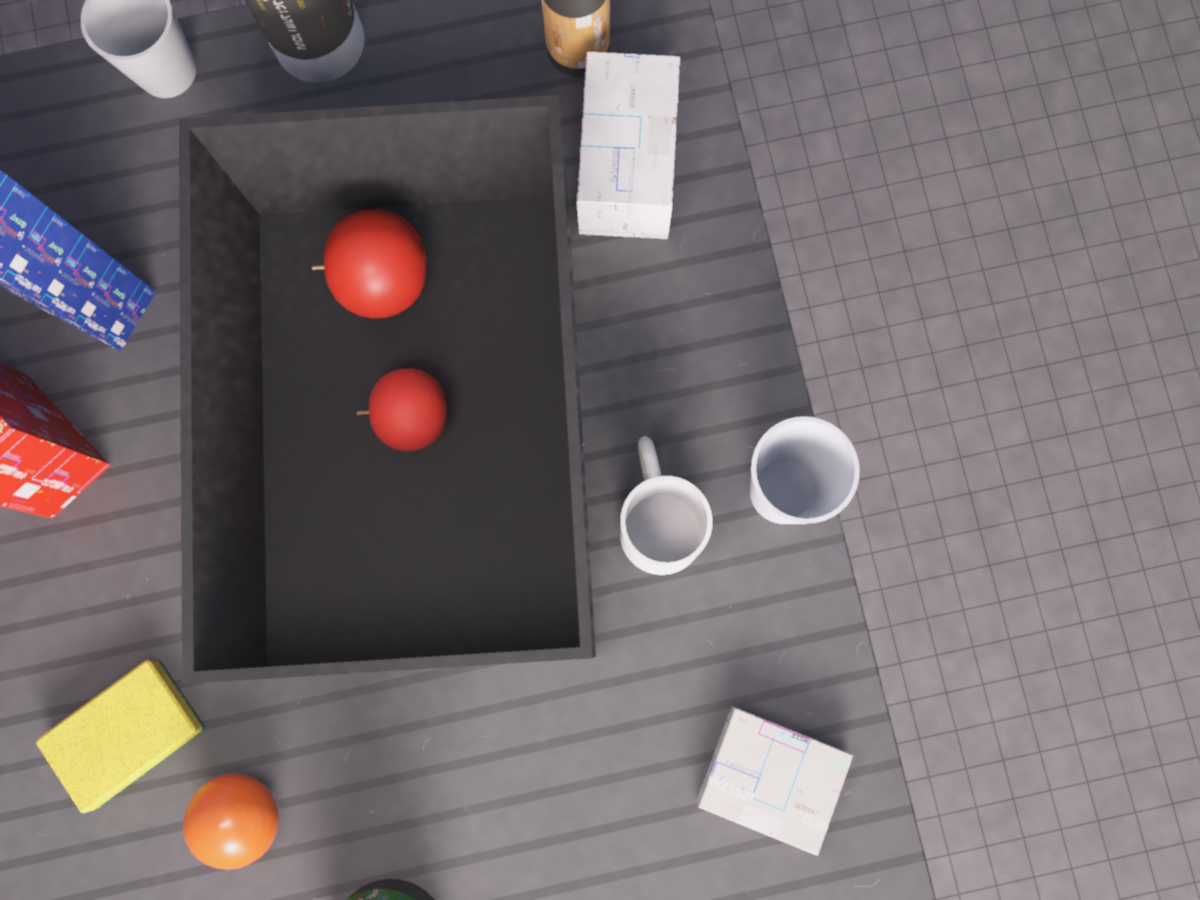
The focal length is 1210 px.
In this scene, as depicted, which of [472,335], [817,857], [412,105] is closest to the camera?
[412,105]

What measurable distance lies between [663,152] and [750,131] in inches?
38.36

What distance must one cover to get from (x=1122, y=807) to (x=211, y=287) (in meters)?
1.431

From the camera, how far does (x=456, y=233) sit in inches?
38.93

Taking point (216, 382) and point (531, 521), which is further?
point (531, 521)

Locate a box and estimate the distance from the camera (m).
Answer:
(628, 145), 0.926 m

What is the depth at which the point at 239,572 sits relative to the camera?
2.881 feet

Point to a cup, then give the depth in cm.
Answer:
(803, 472), 95.3 cm

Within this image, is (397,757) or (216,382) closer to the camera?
(216,382)

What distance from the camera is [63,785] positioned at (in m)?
0.924

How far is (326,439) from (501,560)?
0.557 ft

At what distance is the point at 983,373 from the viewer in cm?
178.2

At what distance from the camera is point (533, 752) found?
925mm

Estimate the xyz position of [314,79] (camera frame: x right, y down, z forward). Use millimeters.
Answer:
(-237, -308, 1009)

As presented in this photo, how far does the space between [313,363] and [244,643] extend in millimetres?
231

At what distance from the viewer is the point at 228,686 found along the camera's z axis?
3.067 feet

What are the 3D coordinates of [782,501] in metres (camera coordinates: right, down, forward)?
(0.143, 0.040, 0.950)

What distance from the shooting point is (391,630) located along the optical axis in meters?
0.937

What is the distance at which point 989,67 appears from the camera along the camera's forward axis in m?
1.860
